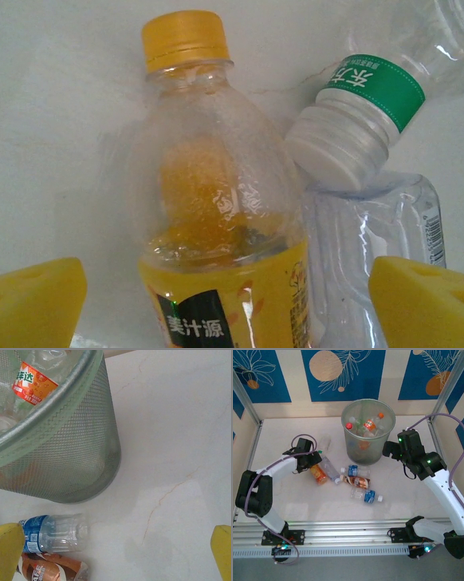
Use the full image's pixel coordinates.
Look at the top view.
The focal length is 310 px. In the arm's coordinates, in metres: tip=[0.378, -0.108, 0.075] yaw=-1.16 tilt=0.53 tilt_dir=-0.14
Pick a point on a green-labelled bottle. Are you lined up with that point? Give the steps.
Green-labelled bottle: at (381, 85)
Where the gripper would land: (227, 272)
Offset right in the picture ≈ 0.067 m
Offset up in the picture ≈ 0.063 m
Picture right, in the arm's axes = (cos(yaw), sin(yaw)) = (cos(-1.16), sin(-1.16)) = (0.399, -0.917)
Picture up, in the arm's axes = (-sin(yaw), cos(yaw)) = (0.917, 0.399)
Move = offset right · picture right + offset up · picture up = 0.067 · (0.399, -0.917) + 0.063 · (0.917, 0.399) = (0.085, -0.036) m
New position = tip + move = (0.378, -0.108) + (0.085, -0.036) = (0.463, -0.144) m
Distance to move = √(0.085² + (-0.036)²) = 0.092 m
Lined up (within 0.02 m)? 0.092 ≥ 0.02, so no
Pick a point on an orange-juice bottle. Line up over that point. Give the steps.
Orange-juice bottle: at (221, 204)
Where the gripper would land: (227, 272)
Offset right in the picture ≈ 0.000 m
Offset up in the picture ≈ 0.020 m
Picture right, in the arm's axes = (cos(yaw), sin(yaw)) = (cos(-1.16), sin(-1.16)) = (0.399, -0.917)
Picture up, in the arm's axes = (-sin(yaw), cos(yaw)) = (0.917, 0.399)
Move = offset right · picture right + offset up · picture up = 0.000 · (0.399, -0.917) + 0.020 · (0.917, 0.399) = (0.018, 0.008) m
New position = tip + move = (0.378, -0.108) + (0.018, 0.008) = (0.396, -0.100) m
Distance to move = √(0.018² + 0.008²) = 0.01970 m
Lined up before the move (within 0.02 m)? 0.01970 < 0.02, so yes
